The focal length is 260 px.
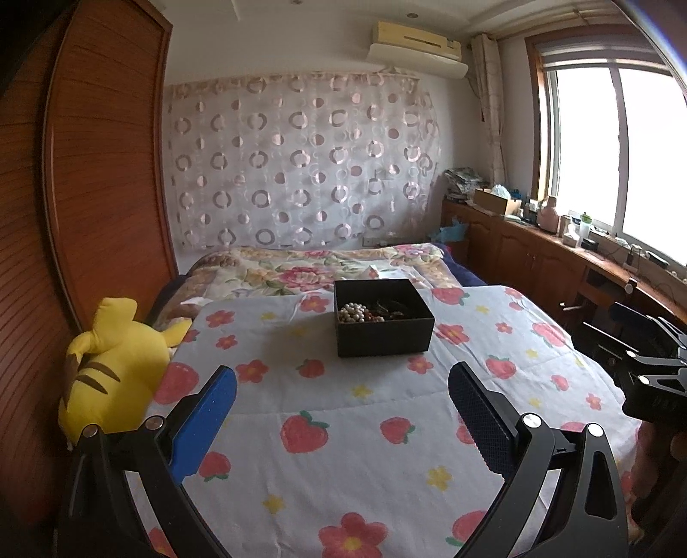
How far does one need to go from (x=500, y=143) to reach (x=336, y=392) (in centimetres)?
234.5

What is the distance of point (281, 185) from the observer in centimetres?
191.0

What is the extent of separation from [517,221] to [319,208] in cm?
150.8

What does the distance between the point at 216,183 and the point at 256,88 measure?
0.831 metres

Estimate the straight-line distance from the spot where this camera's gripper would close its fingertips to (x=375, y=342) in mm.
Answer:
209

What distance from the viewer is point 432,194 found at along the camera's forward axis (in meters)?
2.150

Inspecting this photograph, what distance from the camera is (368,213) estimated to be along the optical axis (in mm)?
2146

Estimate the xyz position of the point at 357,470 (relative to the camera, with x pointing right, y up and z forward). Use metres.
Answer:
(0.013, -0.163, 0.202)

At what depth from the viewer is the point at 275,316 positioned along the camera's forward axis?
1.414 feet

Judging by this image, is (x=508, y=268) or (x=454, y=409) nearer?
(x=454, y=409)

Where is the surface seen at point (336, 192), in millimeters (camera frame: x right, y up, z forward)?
(-50, 806, 2021)

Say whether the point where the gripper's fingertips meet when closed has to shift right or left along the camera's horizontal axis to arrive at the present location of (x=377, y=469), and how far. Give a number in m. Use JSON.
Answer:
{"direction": "right", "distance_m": 0.032}

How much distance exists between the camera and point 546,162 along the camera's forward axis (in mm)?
1392

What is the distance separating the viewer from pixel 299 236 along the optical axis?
2130 millimetres

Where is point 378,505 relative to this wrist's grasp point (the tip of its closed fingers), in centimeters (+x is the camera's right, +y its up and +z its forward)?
(3.0, -14.6, 3.8)

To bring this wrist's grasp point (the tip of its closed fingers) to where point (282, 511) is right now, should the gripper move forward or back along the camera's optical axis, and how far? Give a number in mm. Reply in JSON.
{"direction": "forward", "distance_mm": 31}

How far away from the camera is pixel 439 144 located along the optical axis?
193.9cm

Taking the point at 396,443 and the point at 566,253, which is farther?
the point at 566,253

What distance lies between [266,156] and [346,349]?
6.298 feet

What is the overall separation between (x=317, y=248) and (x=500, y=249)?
144.9 centimetres

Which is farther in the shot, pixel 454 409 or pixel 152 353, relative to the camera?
pixel 152 353

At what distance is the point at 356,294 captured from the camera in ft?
1.419

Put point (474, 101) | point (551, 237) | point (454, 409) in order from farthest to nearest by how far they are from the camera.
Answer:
point (474, 101) → point (551, 237) → point (454, 409)

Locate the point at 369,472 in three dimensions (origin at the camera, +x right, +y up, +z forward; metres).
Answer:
(0.024, -0.165, 0.200)

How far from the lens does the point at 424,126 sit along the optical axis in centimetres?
185.0

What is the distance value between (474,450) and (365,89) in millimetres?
2285

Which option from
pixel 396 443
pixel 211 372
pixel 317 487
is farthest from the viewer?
pixel 211 372
